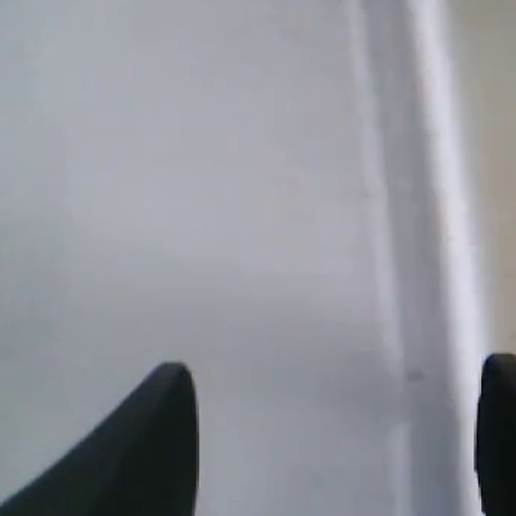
lateral correction for the white plastic container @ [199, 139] = left
the white plastic container depth along approach from fingertips = 13.6 centimetres
